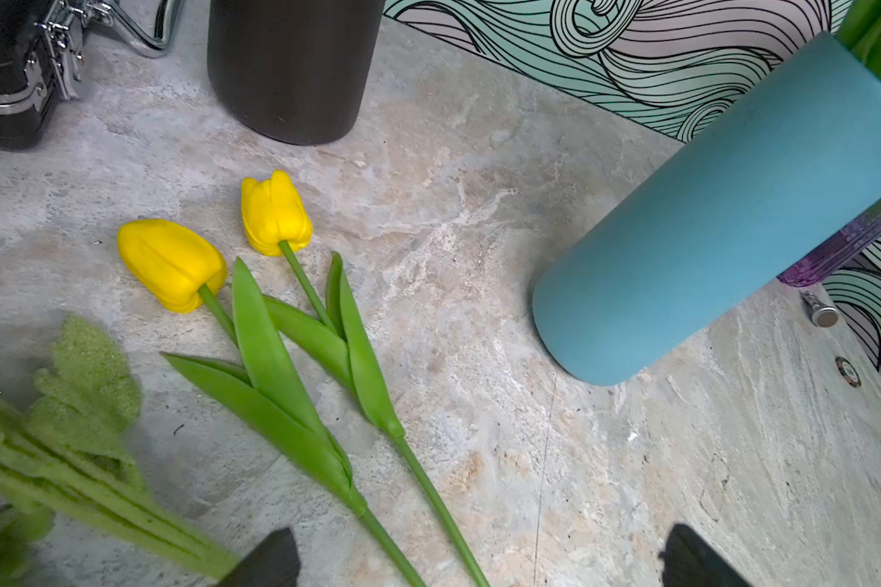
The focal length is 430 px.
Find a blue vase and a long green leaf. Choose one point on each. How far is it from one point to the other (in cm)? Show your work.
Blue vase: at (814, 145), depth ≈ 18.7 cm
Long green leaf: at (262, 350), depth ≈ 20.1 cm
Gap across the image ≈ 26.5 cm
Depth gap = 20.1 − 18.7 = 1.4 cm
Distance = √(gap across the image² + depth gap²) = √(26.5² + 1.4²) = 26.5 cm
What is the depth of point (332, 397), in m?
0.232
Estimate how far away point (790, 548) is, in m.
0.346
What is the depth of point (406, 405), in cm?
25.0
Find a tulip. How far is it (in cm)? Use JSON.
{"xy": [169, 258], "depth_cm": 19.6}
